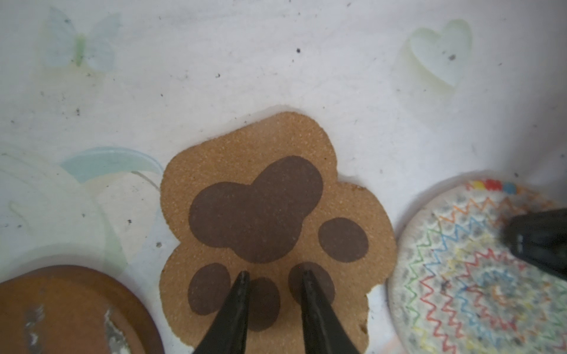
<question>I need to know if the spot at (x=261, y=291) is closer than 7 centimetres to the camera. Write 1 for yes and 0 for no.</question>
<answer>0</answer>
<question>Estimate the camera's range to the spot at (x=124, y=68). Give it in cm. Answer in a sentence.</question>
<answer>From the lens, the spot at (x=124, y=68) is about 10.8 centimetres away.</answer>
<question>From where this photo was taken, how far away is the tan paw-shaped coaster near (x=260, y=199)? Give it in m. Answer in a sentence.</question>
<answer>Along the camera's viewing axis, the tan paw-shaped coaster near (x=260, y=199) is 0.098 metres out.</answer>
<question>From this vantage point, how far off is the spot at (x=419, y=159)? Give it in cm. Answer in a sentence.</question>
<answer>The estimated depth of the spot at (x=419, y=159) from the camera is 10.4 centimetres.</answer>
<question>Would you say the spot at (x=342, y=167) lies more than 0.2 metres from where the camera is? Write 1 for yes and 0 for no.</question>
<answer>0</answer>
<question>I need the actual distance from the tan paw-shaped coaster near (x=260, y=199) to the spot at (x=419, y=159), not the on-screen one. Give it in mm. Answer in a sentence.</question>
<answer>Taking depth into account, the tan paw-shaped coaster near (x=260, y=199) and the spot at (x=419, y=159) are 85 millimetres apart.</answer>
